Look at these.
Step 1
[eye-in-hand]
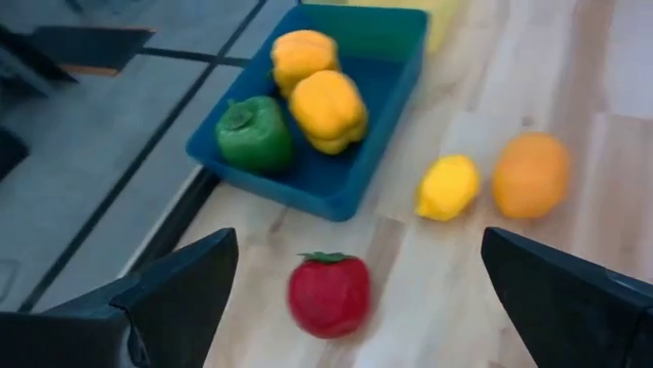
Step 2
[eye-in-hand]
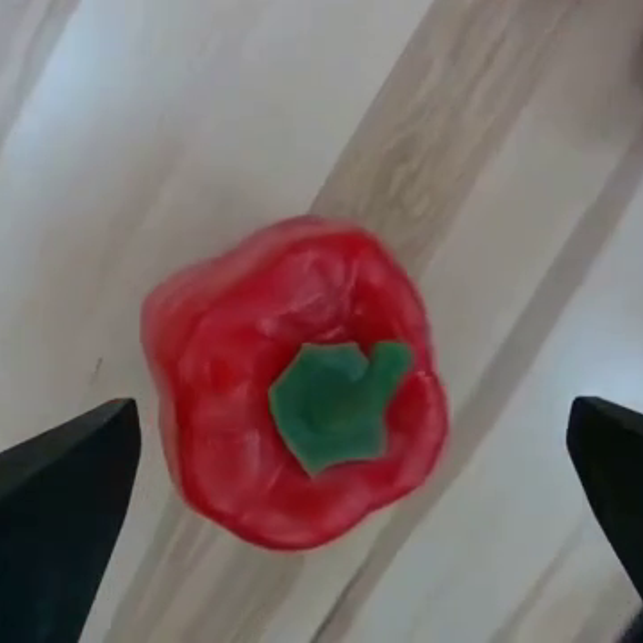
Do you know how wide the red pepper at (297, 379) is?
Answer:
6.2 cm
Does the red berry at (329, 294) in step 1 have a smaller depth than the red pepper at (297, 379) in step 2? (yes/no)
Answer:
no
